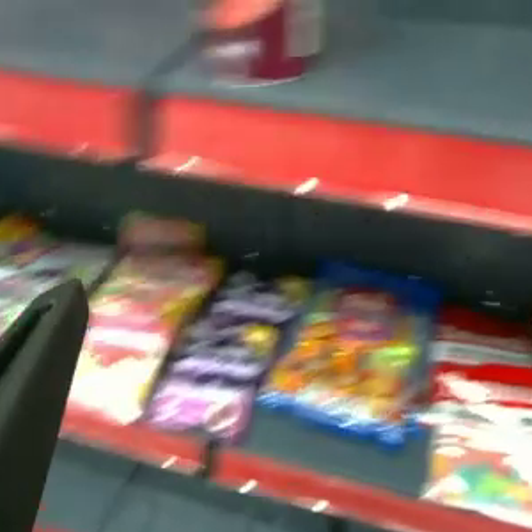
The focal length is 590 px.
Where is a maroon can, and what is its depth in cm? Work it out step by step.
Position in the image: (266, 32)
Edges: (208, 42), (321, 42)
Size in the image = 321 − 208 = 113 px
Physical size ≈ 6.5 cm
Distance from the camera = focal length × physical size ÷ size in the image = 590 × 6.5 ÷ 113 = 33.9 cm
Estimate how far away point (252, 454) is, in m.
0.629
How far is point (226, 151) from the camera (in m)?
0.333
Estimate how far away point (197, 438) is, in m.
0.639
